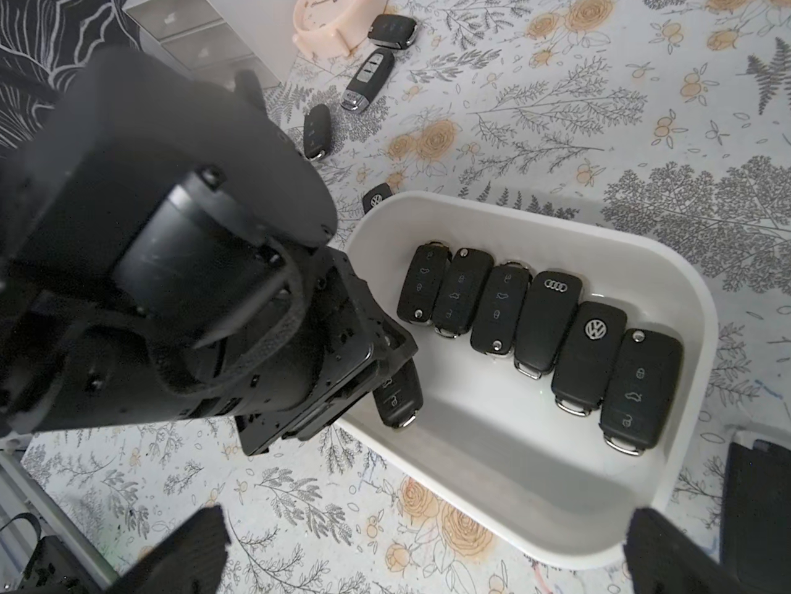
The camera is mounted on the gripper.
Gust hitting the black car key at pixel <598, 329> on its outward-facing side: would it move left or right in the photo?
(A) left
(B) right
A

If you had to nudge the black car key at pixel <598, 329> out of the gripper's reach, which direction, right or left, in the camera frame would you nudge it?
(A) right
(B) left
A

